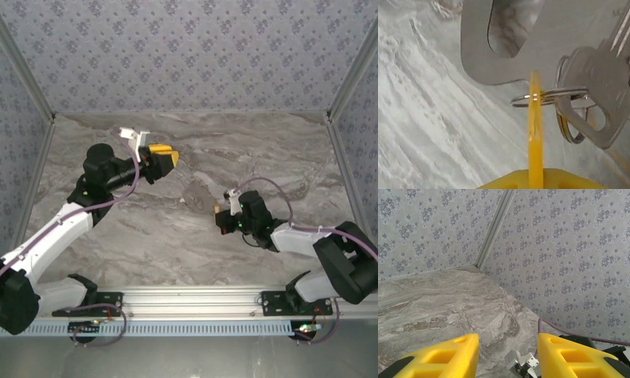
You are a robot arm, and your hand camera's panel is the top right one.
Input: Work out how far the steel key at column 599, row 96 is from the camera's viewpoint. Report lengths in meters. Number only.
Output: 0.11
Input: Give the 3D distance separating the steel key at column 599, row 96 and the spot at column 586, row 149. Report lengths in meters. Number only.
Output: 0.03
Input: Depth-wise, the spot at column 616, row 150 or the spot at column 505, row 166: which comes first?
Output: spot at column 616, row 150
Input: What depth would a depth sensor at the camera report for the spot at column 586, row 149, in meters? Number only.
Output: 0.13
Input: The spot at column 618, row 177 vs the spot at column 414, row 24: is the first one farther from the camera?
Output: nope
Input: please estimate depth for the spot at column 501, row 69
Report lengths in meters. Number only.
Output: 0.15
